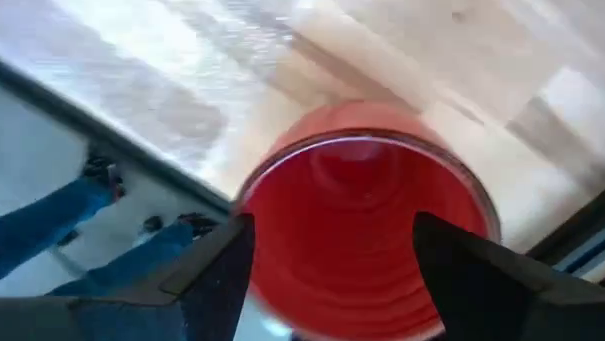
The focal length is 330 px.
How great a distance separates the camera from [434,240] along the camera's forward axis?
0.090 meters

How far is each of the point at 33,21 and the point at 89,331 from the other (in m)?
0.231

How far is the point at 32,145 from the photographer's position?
0.736 feet

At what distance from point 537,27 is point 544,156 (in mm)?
73

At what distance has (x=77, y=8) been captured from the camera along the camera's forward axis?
0.186 metres

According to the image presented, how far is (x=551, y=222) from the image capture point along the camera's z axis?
0.205 metres

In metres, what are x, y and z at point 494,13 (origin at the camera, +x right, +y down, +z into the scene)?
(0.098, -0.080, 0.164)

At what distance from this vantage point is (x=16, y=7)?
189mm

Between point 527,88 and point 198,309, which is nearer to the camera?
point 198,309

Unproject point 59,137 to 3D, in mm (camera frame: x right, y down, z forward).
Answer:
(-164, -22, 219)

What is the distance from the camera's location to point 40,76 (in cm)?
20.4

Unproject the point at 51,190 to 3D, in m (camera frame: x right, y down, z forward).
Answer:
(-0.184, 0.015, 0.238)

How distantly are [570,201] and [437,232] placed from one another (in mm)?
169

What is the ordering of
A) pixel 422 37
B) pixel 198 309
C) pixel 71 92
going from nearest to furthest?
pixel 198 309, pixel 422 37, pixel 71 92

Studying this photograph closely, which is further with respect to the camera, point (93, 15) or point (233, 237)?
point (93, 15)

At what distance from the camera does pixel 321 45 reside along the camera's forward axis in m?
0.179

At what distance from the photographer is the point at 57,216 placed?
0.704ft

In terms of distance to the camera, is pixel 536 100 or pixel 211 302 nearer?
pixel 211 302

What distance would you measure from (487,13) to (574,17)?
4.2 centimetres

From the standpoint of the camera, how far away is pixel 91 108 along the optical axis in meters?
0.209

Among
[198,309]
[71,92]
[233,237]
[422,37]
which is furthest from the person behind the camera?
[71,92]

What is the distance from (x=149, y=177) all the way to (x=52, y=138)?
0.069m

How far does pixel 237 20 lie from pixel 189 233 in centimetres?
14.8
